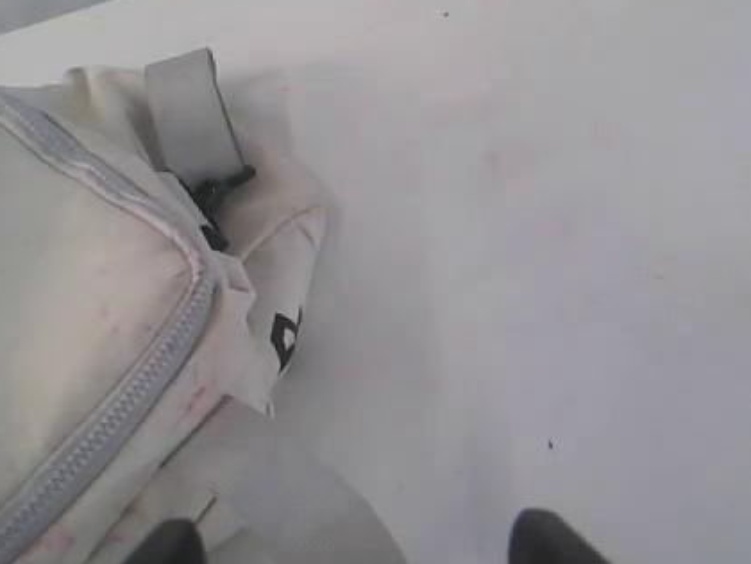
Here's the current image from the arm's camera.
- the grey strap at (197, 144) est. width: 3.8 centimetres
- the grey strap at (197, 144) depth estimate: 44.3 centimetres
